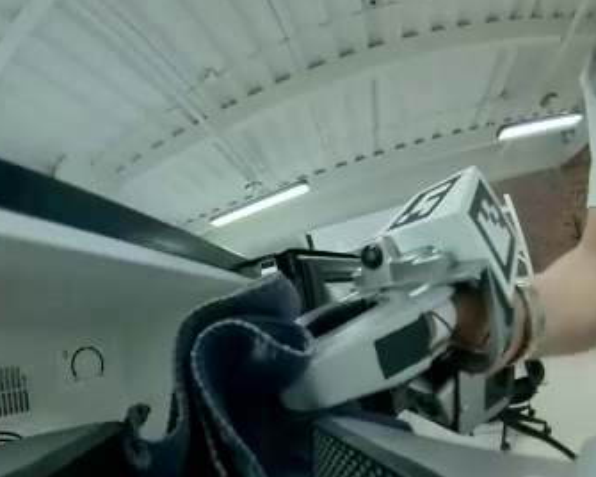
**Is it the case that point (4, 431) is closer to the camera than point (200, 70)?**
yes

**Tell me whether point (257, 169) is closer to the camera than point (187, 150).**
no

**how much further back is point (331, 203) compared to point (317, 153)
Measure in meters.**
Around 0.60 m, I think.

